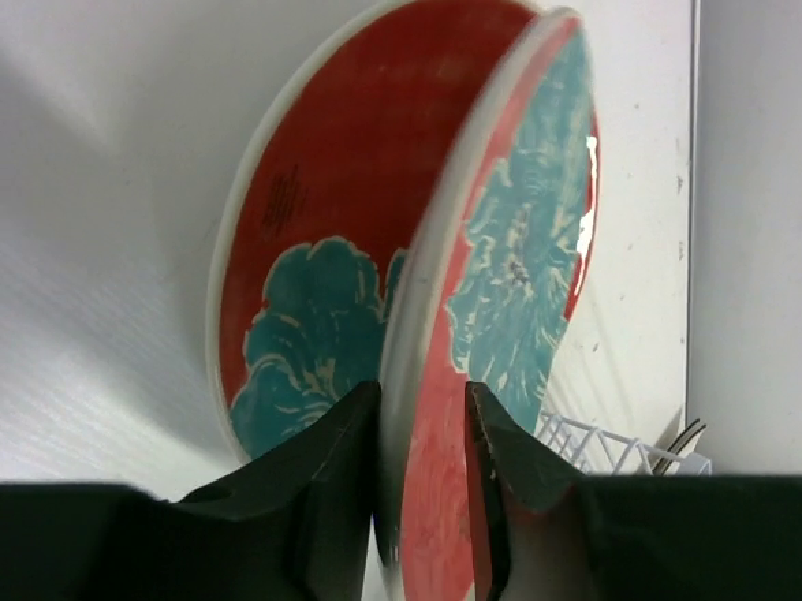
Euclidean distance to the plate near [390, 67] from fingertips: 9.8 cm
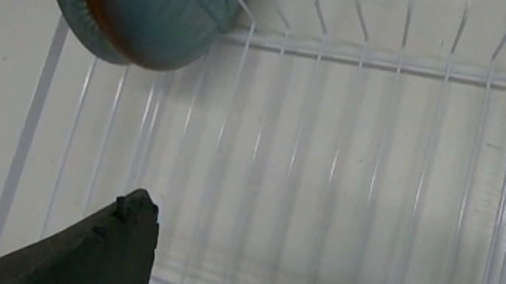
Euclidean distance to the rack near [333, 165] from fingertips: 26.2 cm
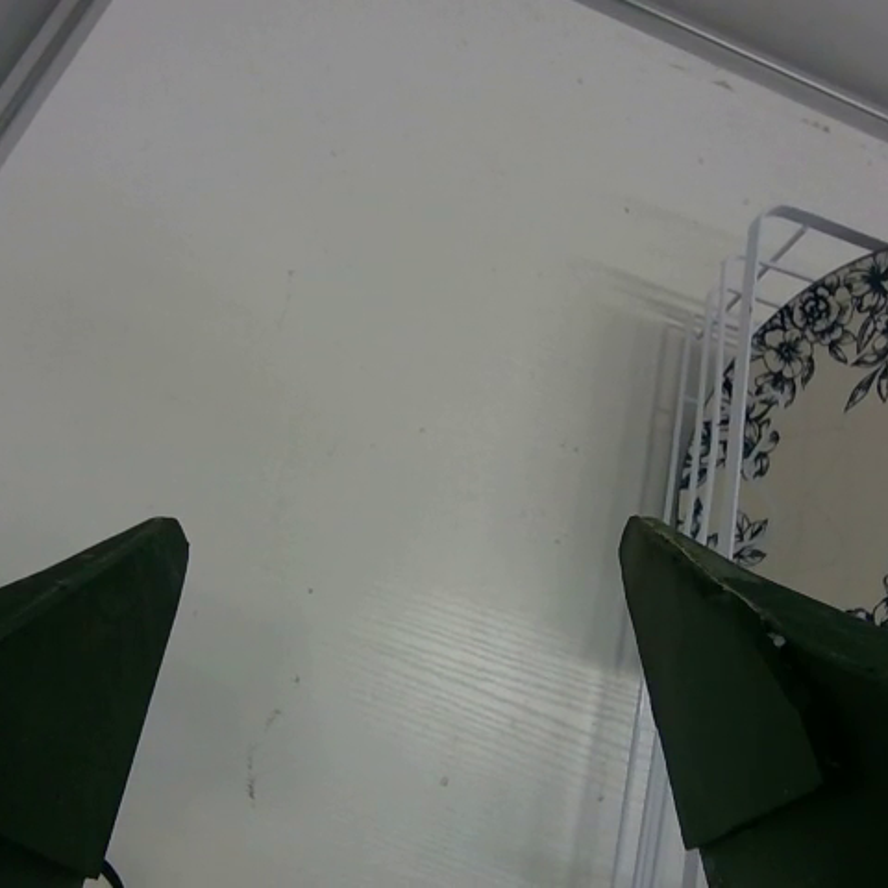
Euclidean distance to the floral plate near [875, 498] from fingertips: 26.5 cm
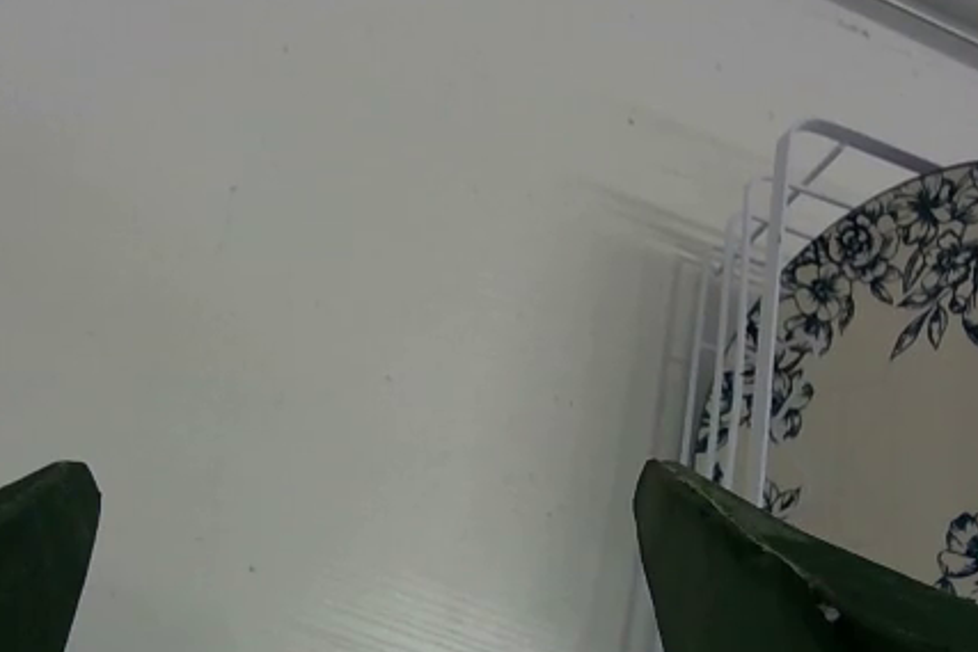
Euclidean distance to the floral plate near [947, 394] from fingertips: 28.4 cm
